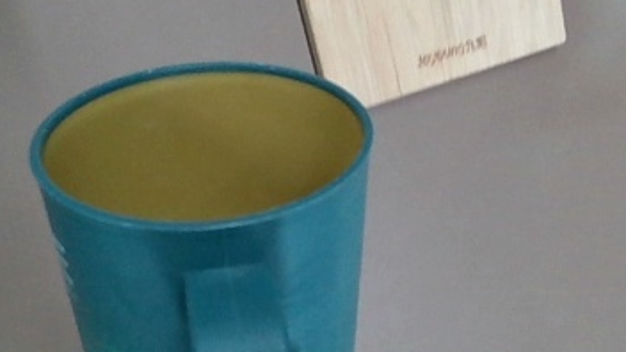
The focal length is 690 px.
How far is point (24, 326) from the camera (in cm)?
55.3
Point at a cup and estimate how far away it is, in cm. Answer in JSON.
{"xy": [205, 185], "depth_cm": 19.1}
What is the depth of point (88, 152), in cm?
17.3
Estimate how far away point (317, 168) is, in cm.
18.1
